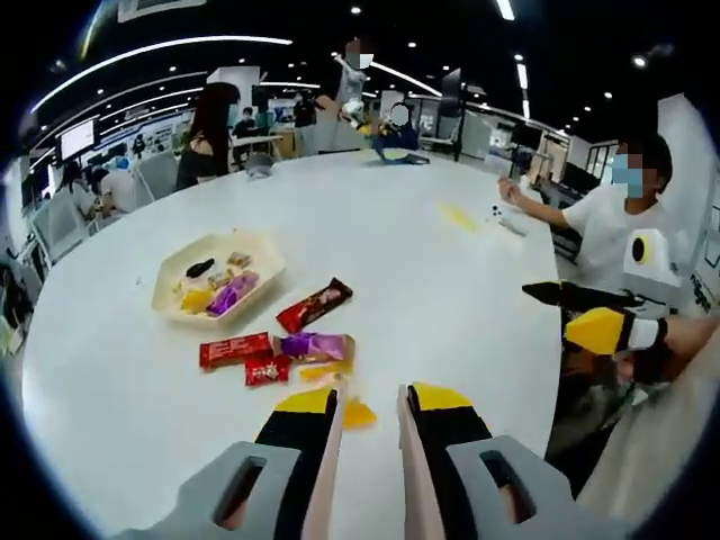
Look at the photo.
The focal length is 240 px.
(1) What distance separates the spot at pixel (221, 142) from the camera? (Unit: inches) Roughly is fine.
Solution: 30 inches
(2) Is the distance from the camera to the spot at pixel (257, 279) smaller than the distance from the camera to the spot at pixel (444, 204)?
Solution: yes
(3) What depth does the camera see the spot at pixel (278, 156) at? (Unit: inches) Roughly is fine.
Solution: 124 inches
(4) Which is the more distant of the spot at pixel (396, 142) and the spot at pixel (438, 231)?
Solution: the spot at pixel (396, 142)
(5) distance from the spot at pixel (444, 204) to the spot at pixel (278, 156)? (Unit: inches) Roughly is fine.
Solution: 133 inches
